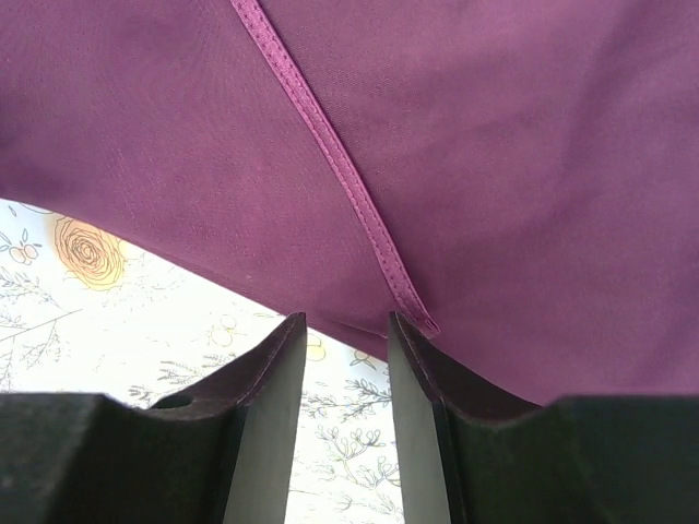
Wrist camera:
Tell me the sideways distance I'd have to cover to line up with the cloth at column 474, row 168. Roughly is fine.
43 mm right

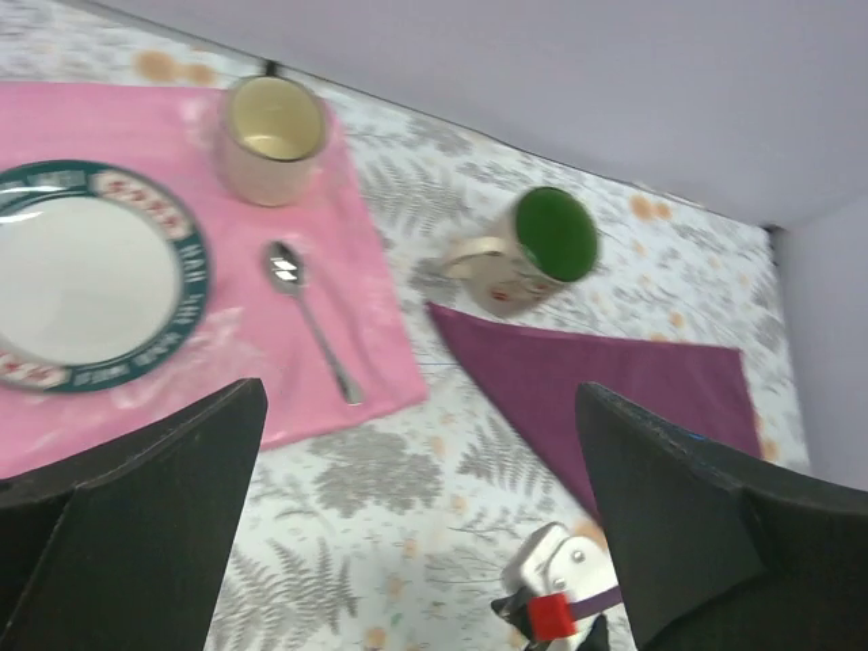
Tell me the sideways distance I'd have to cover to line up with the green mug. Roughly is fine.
127 mm right

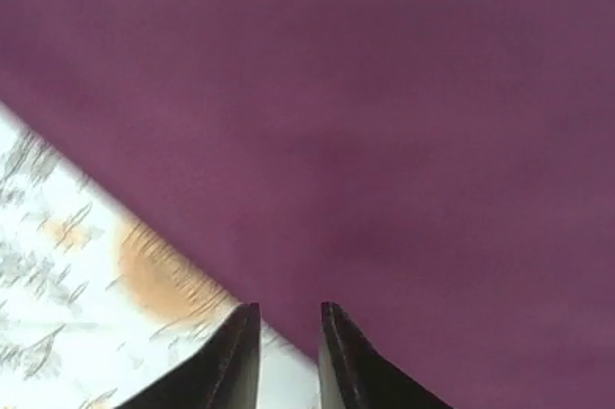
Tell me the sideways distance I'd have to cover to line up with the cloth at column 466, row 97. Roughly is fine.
50 mm right

